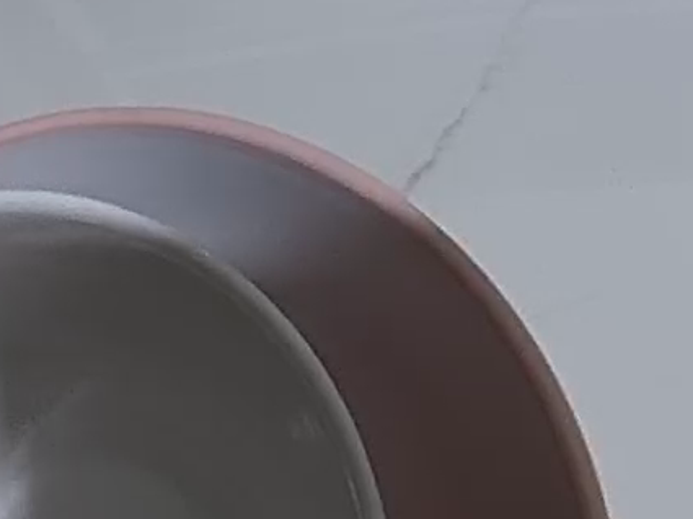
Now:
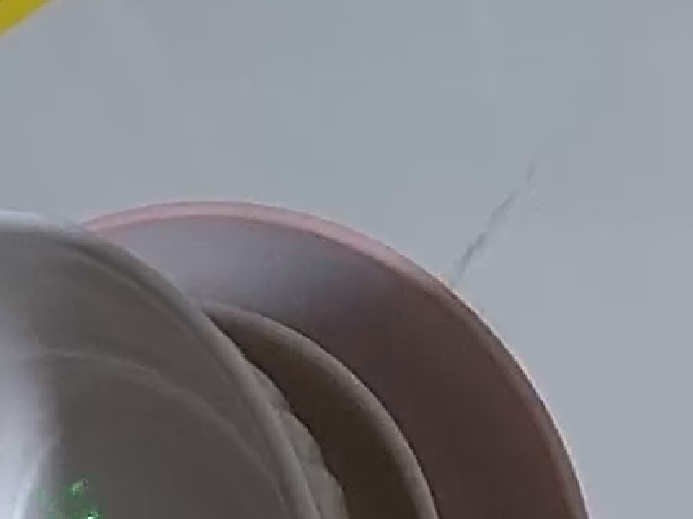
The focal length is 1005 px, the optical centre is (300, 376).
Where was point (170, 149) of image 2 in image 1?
[74, 86]
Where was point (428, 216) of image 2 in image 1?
[366, 142]
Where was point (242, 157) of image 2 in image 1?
[153, 89]
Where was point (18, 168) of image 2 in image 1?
out of view
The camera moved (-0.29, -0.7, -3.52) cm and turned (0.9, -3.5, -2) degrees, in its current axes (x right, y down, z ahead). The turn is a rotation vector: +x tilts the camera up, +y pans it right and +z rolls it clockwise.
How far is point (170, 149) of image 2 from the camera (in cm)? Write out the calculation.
Match in image 1: (74, 86)
Lens distortion: too large to triangulate
Estimated depth ≈ 29.4 cm
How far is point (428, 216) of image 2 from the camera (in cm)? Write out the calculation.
Match in image 1: (366, 142)
Lens distortion: small
Without the rotation = (366, 142) rotated by (-0.9, 3.5, 2) degrees = (436, 161)
Shift in y = 161 - 216 = -55 px
Pixels from centre = 161 - 376 = -215 px
Depth = (focal length · move down - pixels from centre · move ahead) / shift = (1005 · (-0.7) - (-215) · (-3.52)) / (-55) = (-703.5 - 756.8) / (-55) = -1460.3 / (-55) = 26.6 cm
